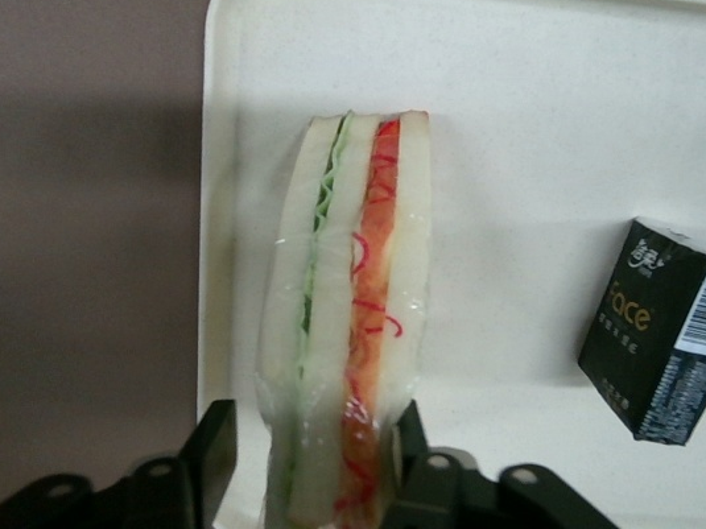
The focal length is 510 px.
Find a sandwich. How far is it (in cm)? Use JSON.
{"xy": [347, 318], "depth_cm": 13.6}
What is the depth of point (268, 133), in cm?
20.2
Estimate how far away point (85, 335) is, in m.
0.22
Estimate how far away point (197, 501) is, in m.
0.11
